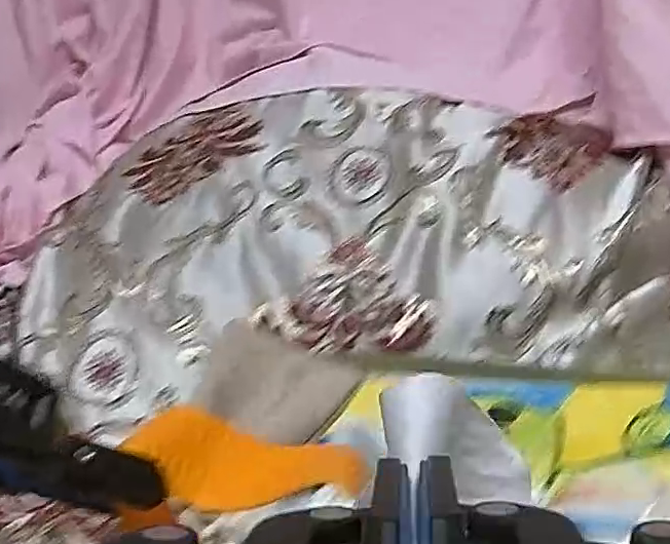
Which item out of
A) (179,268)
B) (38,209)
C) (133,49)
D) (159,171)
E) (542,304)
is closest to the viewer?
(542,304)

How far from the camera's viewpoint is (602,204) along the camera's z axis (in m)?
0.636

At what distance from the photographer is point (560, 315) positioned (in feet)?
1.970

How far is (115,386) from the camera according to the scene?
1.928 feet

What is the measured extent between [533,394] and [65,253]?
46.2 cm

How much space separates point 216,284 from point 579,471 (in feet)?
1.128

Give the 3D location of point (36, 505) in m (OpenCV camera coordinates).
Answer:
(-0.201, 0.152, 0.463)

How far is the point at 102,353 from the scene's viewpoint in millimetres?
610

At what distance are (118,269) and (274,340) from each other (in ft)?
0.885

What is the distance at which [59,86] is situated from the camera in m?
1.110

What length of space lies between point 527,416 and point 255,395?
0.189 m

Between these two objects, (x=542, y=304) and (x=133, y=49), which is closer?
(x=542, y=304)

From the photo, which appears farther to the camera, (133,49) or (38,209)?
(133,49)

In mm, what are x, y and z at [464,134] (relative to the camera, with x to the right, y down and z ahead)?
(122, -131, 709)

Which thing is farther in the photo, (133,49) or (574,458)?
(133,49)

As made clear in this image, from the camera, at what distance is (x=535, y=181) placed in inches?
25.78

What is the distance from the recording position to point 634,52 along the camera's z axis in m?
0.693

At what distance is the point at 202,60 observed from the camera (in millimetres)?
1093

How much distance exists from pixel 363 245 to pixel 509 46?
1.539 ft

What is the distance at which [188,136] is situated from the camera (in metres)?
0.813

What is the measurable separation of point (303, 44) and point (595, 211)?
0.494 m

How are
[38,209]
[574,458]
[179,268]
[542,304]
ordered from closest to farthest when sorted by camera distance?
[574,458] → [542,304] → [179,268] → [38,209]

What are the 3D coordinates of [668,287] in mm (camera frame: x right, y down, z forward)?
(276, 12, 592)
